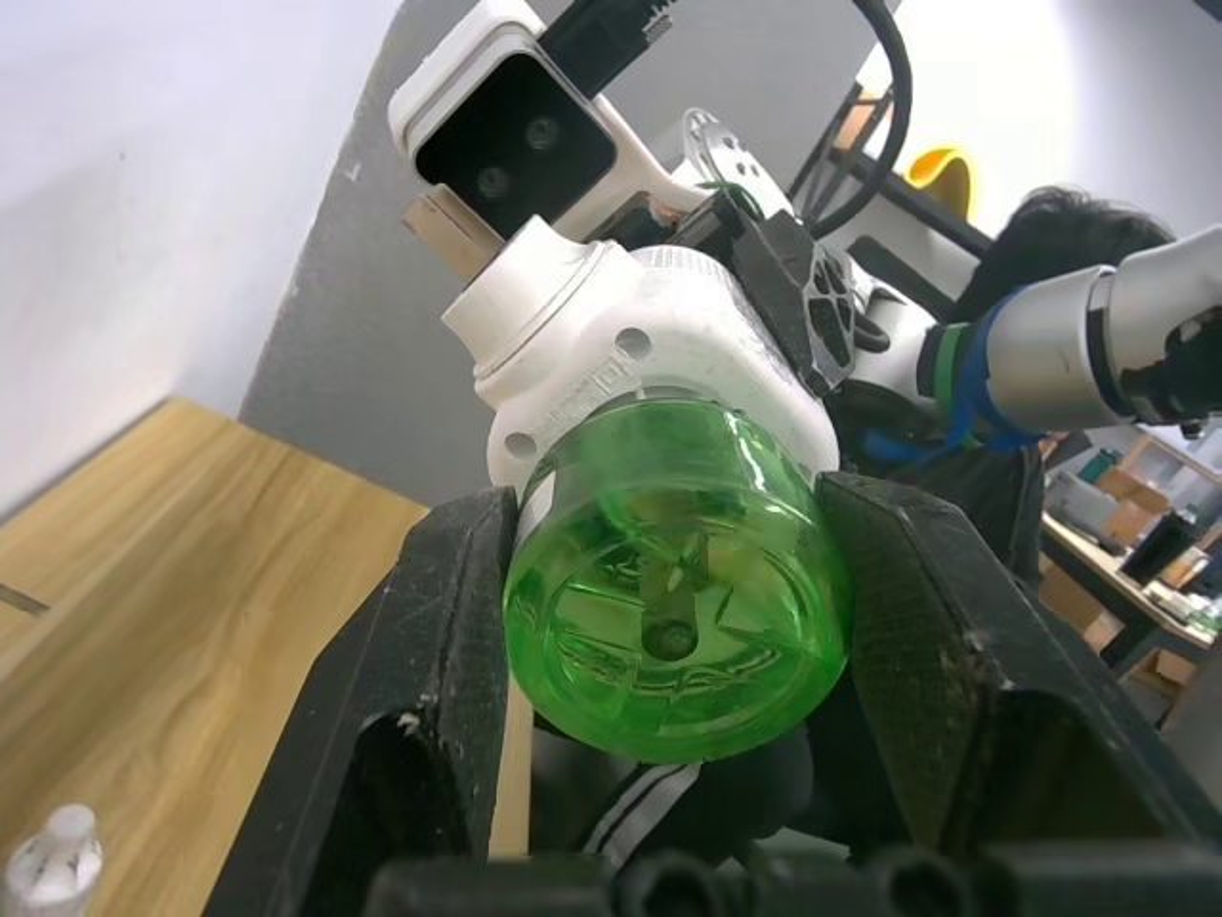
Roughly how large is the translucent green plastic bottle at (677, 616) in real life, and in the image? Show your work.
Actual size ≈ 5.1 cm
Edges: (677, 400), (677, 761)
Size in pixels = 761 - 400 = 361 px
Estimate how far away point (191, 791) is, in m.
0.313
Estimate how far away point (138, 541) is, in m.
0.409
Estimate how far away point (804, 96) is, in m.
0.662
